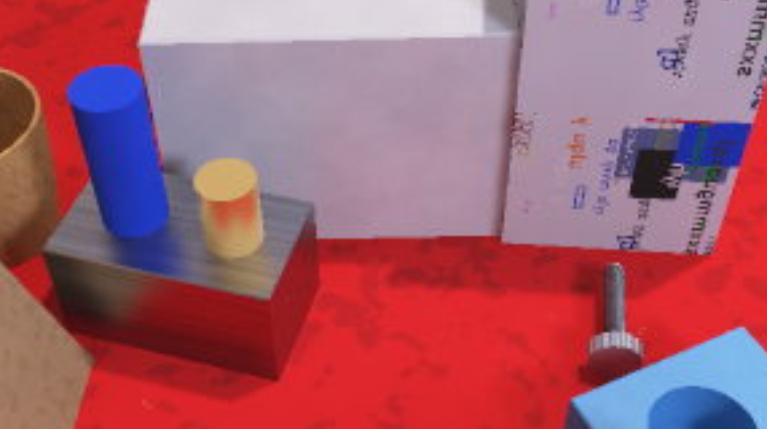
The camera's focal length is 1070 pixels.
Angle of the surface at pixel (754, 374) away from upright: 90 degrees
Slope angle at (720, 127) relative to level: 90 degrees
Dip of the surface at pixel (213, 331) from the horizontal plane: 90 degrees
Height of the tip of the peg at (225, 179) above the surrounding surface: 0.8 in
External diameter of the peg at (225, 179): 0.6 in
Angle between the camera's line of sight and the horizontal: 45 degrees
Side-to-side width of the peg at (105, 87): 0.7 in
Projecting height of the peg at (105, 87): 1.7 in
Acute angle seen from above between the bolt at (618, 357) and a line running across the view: 82 degrees
